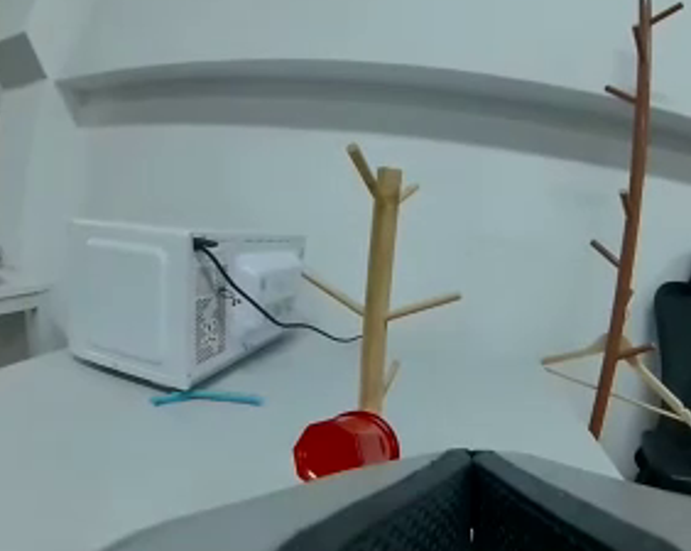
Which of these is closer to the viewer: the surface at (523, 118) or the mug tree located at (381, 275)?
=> The mug tree located at (381, 275) is in front.
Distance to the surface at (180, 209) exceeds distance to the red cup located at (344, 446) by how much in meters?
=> It's 1.030m farther away.
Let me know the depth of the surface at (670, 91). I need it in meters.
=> Roughly 0.665m from the viewpoint.
